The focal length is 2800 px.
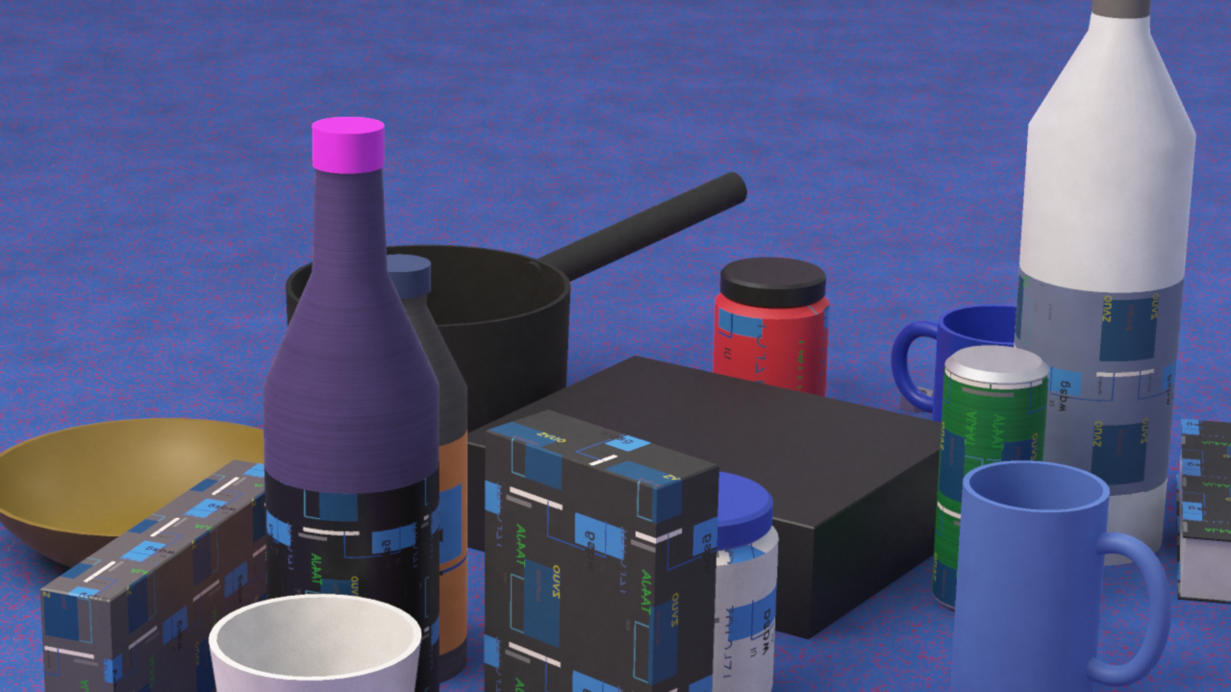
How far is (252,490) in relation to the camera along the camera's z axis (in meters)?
1.35

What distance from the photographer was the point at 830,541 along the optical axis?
1420mm

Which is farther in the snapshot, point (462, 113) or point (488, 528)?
point (462, 113)

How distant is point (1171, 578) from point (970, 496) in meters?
0.25

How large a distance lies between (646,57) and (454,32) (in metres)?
0.22

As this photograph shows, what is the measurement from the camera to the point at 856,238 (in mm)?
2139

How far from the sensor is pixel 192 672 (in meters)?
1.31

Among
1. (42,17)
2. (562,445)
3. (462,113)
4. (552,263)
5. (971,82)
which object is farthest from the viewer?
(42,17)

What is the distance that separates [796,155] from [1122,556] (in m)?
0.91

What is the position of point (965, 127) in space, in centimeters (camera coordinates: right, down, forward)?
(31.1, -19.5, 249.5)

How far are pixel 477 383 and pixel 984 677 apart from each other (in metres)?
0.41

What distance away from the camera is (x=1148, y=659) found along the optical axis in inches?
51.40

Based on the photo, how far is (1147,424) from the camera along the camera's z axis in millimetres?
1505

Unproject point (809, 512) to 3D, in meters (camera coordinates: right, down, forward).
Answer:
(0.098, 0.085, 1.421)

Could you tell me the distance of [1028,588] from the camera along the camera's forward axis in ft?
4.26

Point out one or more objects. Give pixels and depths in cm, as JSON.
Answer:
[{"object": "jar", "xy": [772, 324], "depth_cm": 168.5}]

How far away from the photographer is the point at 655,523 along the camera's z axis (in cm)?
113.0
